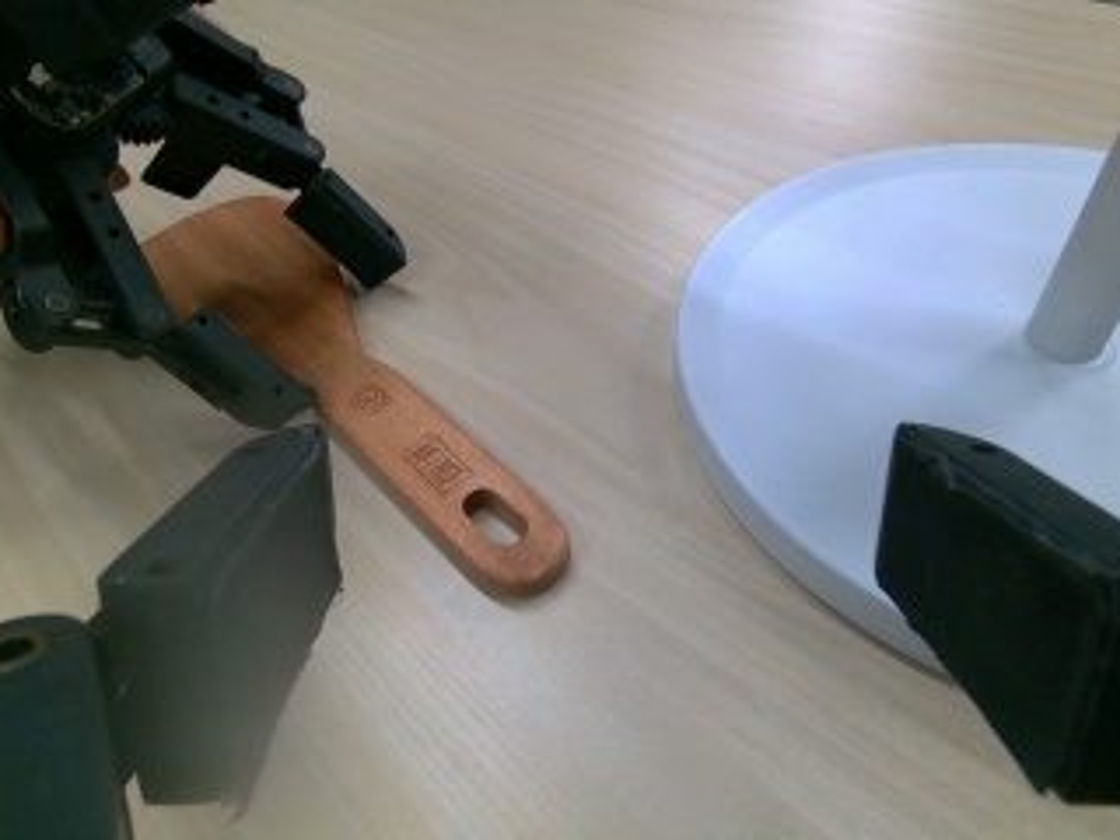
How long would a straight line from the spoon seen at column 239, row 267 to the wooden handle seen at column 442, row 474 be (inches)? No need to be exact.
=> Approximately 5 inches.
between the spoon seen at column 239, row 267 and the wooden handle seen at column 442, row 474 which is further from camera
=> The spoon.
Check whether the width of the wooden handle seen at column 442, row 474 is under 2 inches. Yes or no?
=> Yes.
